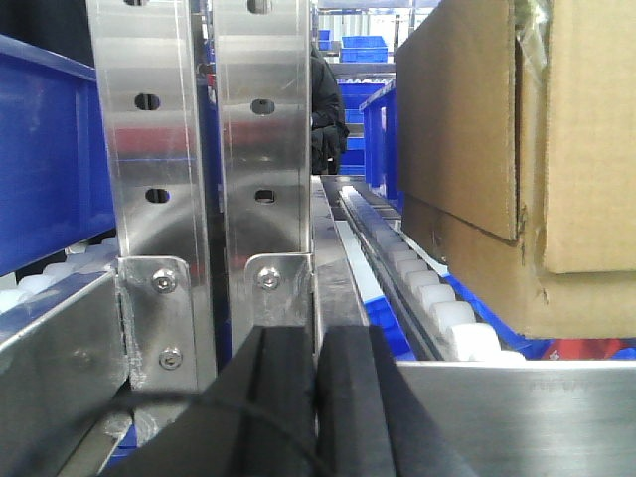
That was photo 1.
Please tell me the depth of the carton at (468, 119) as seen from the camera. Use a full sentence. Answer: Seen from the camera, the carton at (468, 119) lies at a depth of 30.7 cm.
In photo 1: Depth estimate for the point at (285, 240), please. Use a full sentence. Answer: Along the camera's viewing axis, the point at (285, 240) is 28.4 cm out.
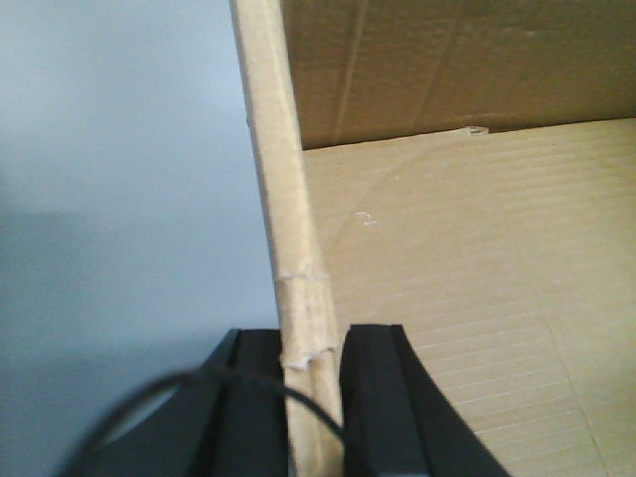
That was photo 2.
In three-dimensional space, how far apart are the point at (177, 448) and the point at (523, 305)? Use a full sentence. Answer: The distance separating the point at (177, 448) and the point at (523, 305) is roughly 27.7 cm.
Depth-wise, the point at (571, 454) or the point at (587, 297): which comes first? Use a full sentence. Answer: From the camera's viewpoint, the closer of the point at (571, 454) and the point at (587, 297) is the point at (571, 454).
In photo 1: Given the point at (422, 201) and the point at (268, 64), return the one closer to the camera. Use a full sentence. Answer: In the comparison between the point at (422, 201) and the point at (268, 64), the closer to the camera is the point at (268, 64).
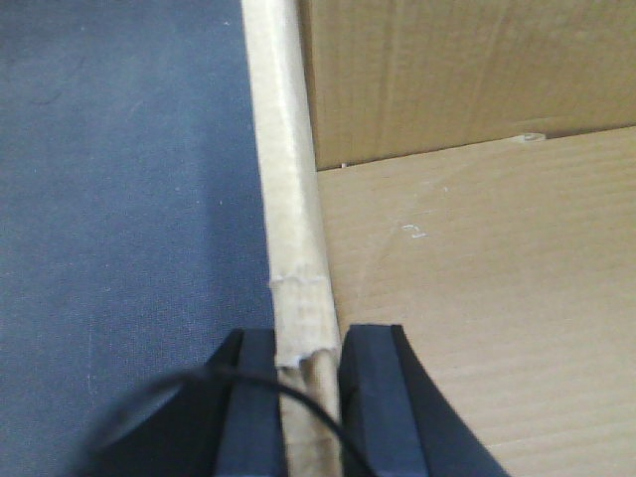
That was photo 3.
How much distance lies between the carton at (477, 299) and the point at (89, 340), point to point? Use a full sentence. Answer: The segment joining the carton at (477, 299) and the point at (89, 340) has a length of 29.9 cm.
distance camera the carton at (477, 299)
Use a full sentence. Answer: The image puts the carton at (477, 299) at a depth of 28.6 cm.
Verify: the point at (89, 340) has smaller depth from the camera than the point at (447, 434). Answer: No
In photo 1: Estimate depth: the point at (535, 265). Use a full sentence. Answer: The distance between the lens and the point at (535, 265) is 25.2 cm.
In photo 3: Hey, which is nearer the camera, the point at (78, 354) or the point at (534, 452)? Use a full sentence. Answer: The point at (78, 354) and the point at (534, 452) differ in depth, and the closer of them is the point at (534, 452).
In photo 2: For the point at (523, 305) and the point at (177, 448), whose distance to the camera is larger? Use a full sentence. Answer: Checking the point at (523, 305) against the point at (177, 448), the farther from the camera turns out to be the point at (523, 305).
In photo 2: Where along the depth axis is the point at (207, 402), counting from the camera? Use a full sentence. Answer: The distance between the lens and the point at (207, 402) is 7.6 cm.
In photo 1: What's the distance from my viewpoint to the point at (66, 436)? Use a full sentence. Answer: From where the picture was taken, the point at (66, 436) is about 23.7 cm away.
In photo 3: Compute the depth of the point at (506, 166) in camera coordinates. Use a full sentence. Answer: The estimated depth of the point at (506, 166) from the camera is 32.4 cm.
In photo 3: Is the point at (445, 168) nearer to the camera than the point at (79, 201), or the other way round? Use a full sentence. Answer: Checking the point at (79, 201) against the point at (445, 168), the one with less depth is the point at (445, 168).
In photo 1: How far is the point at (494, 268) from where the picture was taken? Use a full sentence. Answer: Along the camera's viewing axis, the point at (494, 268) is 29.3 cm out.
